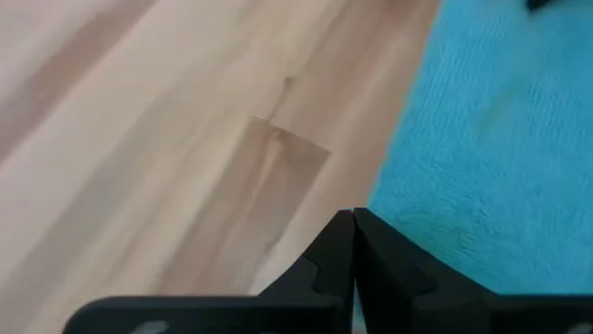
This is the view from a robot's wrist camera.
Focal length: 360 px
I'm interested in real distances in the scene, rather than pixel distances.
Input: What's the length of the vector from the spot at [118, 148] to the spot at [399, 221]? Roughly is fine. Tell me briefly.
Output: I'd say 12 centimetres.
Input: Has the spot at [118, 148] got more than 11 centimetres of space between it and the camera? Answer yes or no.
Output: yes
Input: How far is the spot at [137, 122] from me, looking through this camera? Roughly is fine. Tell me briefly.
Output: The depth is 17 centimetres.
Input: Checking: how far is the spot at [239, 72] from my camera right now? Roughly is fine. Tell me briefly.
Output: Depth: 17 centimetres.
